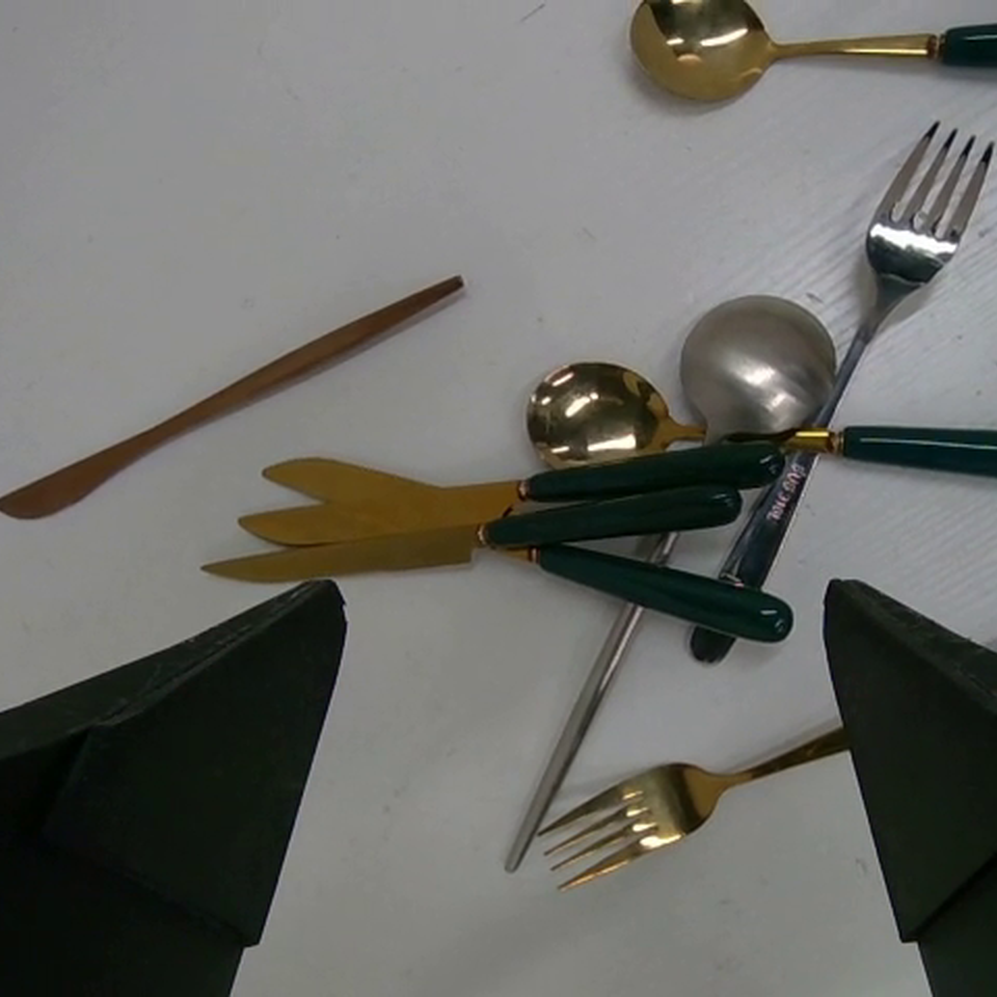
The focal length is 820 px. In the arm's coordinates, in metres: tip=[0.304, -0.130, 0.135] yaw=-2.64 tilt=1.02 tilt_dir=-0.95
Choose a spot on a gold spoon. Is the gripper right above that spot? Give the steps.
Gold spoon: pixel (707, 50)
Going straight down, the gripper lands at: (654, 601)
Gap right in the image ~ 0.019 m
Gap up in the image ~ 0.179 m
Image right, in the arm's axes = (cos(yaw), sin(yaw)) = (cos(-2.64), sin(-2.64)) = (-0.877, -0.481)
Image up, in the arm's axes = (-sin(yaw), cos(yaw)) = (0.481, -0.877)
Move = gap right * image right + gap up * image up = 0.019 * (-0.877, -0.481) + 0.179 * (0.481, -0.877) = (0.069, -0.166) m
Target = tip + move = (0.304, -0.130) + (0.069, -0.166) = (0.373, -0.296) m
Length of the move = sqrt(0.069**2 + (-0.166)**2) = 0.180 m
Lined up (within 0.02 m)? 0.180 >= 0.02, so no
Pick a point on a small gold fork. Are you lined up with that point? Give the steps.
Small gold fork: pixel (659, 804)
Going straight down, the gripper lands at: (654, 601)
Gap right in the image ~ -0.002 m
Gap up in the image ~ -0.065 m
Image right, in the arm's axes = (cos(yaw), sin(yaw)) = (cos(-2.64), sin(-2.64)) = (-0.877, -0.481)
Image up, in the arm's axes = (-sin(yaw), cos(yaw)) = (0.481, -0.877)
Move = gap right * image right + gap up * image up = -0.002 * (-0.877, -0.481) + (-0.065) * (0.481, -0.877) = (-0.030, 0.058) m
Target = tip + move = (0.304, -0.130) + (-0.030, 0.058) = (0.274, -0.072) m
Length of the move = sqrt((-0.030)**2 + 0.058**2) = 0.065 m
Lined up (within 0.02 m)? 0.065 >= 0.02, so no
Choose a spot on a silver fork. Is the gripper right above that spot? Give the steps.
Silver fork: pixel (914, 244)
Going straight down, the gripper lands at: (654, 601)
Gap right in the image ~ 0.081 m
Gap up in the image ~ 0.108 m
Image right, in the arm's axes = (cos(yaw), sin(yaw)) = (cos(-2.64), sin(-2.64)) = (-0.877, -0.481)
Image up, in the arm's axes = (-sin(yaw), cos(yaw)) = (0.481, -0.877)
Move = gap right * image right + gap up * image up = 0.081 * (-0.877, -0.481) + 0.108 * (0.481, -0.877) = (-0.019, -0.134) m
Target = tip + move = (0.304, -0.130) + (-0.019, -0.134) = (0.285, -0.264) m
Length of the move = sqrt((-0.019)**2 + (-0.134)**2) = 0.135 m
Lined up (within 0.02 m)? 0.135 >= 0.02, so no
